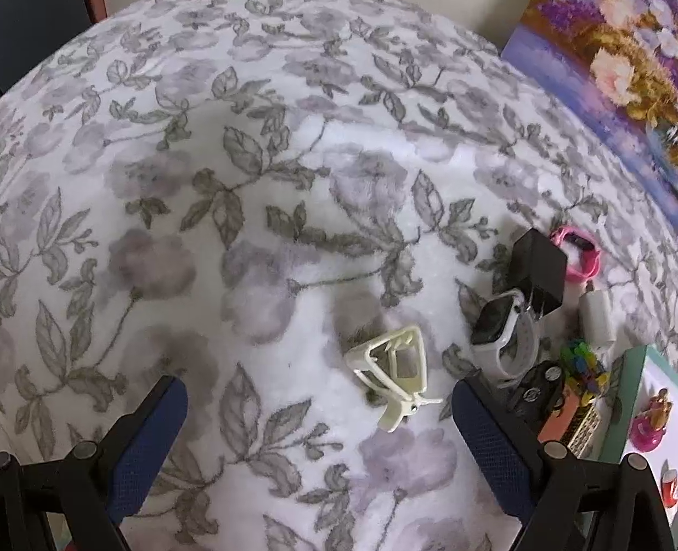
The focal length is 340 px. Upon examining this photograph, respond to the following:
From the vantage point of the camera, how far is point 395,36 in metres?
0.33

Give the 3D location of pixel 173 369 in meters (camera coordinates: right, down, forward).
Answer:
(-0.096, 0.055, 0.174)

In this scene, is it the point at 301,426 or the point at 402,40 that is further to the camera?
the point at 402,40

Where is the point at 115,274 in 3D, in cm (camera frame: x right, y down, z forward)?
(-14.6, -0.2, 18.6)

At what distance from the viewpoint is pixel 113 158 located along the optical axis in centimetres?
21.6

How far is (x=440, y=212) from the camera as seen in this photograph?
0.24m

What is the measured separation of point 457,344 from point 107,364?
22.4 centimetres

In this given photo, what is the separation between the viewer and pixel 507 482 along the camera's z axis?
6.8 centimetres

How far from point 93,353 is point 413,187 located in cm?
25.2

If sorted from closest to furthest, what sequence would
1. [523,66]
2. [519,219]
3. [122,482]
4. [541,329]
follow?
[122,482], [541,329], [519,219], [523,66]

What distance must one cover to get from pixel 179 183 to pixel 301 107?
121 mm

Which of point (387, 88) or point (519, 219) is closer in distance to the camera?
point (519, 219)

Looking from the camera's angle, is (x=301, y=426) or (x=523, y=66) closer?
(x=301, y=426)

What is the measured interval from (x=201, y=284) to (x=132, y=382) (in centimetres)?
7.5

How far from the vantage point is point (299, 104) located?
0.26 meters

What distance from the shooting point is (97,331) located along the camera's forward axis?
172mm

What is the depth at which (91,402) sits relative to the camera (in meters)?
0.16

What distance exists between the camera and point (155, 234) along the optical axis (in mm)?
200

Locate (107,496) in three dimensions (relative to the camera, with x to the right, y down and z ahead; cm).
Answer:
(-5.1, 4.9, 5.0)

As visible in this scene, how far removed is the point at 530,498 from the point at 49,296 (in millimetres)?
275

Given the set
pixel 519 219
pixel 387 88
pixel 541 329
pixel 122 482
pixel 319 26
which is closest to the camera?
pixel 122 482

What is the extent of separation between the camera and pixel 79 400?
154 mm

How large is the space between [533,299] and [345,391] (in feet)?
0.46
